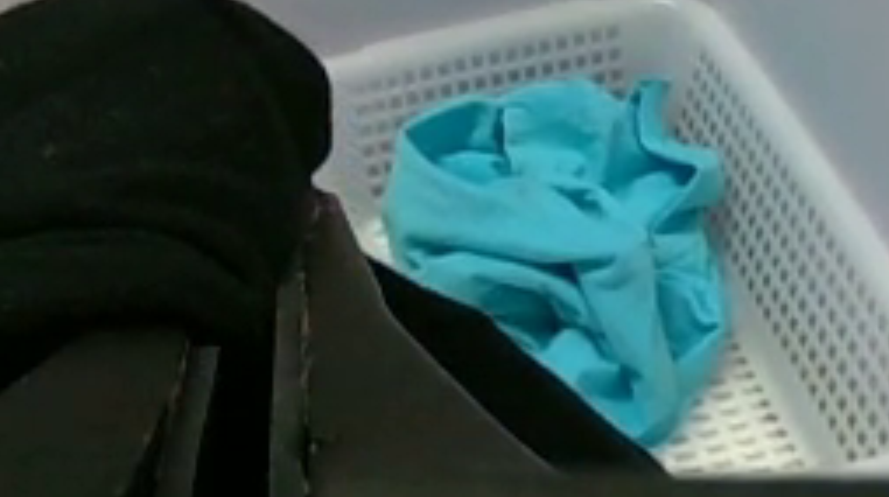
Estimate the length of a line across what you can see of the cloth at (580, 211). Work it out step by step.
True size ~ 19.1 cm
Endpoints: (438, 107), (726, 319)
Apparent size = sqrt((726 - 438)**2 + (319 - 107)**2) = 358 px
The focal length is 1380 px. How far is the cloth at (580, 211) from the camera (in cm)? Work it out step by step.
Depth = focal length * true size / apparent size = 1380 * 19.1 / 358 = 73.6 cm
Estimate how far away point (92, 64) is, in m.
0.13
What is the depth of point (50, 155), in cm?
11.6
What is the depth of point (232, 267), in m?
0.11
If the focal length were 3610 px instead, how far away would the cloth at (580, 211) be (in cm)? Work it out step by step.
Depth = focal length * true size / apparent size = 3610 * 19.1 / 358 = 192.6 cm
